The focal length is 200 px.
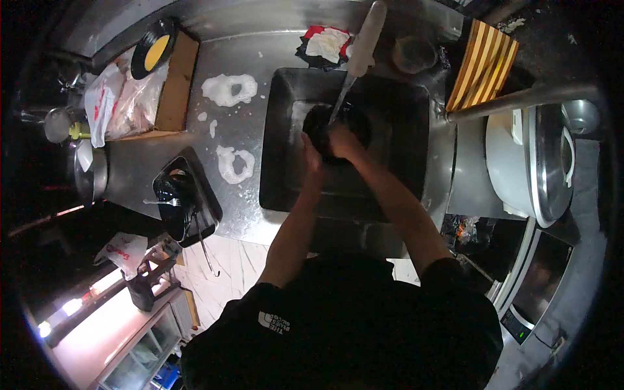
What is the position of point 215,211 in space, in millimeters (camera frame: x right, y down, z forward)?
(-276, 72, 545)

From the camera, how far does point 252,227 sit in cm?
55.1

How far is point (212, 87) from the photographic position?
497 mm

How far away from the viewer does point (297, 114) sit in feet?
2.693

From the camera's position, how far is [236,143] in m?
0.522

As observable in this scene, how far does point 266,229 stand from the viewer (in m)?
0.550

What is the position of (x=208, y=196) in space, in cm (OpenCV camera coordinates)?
(-29.5, 2.7, 53.8)

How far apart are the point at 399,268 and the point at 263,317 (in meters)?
0.457

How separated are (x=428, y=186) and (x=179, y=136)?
0.775 m

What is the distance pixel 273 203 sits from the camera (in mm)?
841

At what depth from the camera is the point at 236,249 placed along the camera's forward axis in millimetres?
1445

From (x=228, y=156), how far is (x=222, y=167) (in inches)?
1.44

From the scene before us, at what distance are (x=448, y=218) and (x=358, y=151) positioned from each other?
0.707 metres

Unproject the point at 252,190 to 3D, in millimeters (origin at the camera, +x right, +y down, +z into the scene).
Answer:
(-155, 9, 536)

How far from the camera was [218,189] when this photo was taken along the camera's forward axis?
544 mm

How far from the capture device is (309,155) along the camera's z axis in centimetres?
51.9
